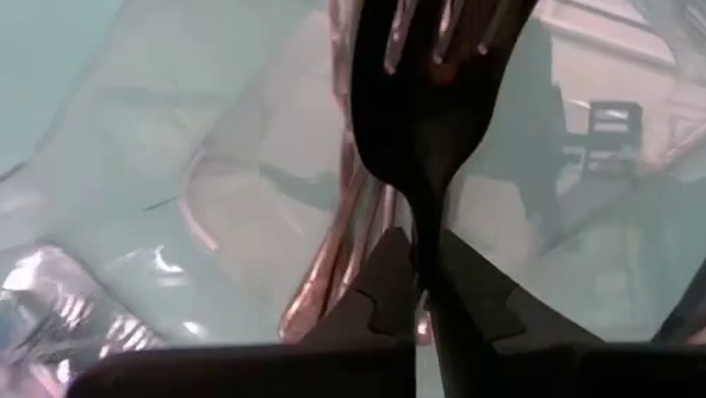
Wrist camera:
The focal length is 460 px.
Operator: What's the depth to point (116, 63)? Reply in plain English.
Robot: Point (116, 63) sits about 239 millimetres away.
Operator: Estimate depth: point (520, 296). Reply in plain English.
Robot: Approximately 71 millimetres.
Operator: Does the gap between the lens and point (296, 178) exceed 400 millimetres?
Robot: no
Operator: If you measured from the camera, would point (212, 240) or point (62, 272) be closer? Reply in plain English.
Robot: That's point (212, 240).
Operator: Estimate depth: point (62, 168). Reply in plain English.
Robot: Roughly 267 millimetres.
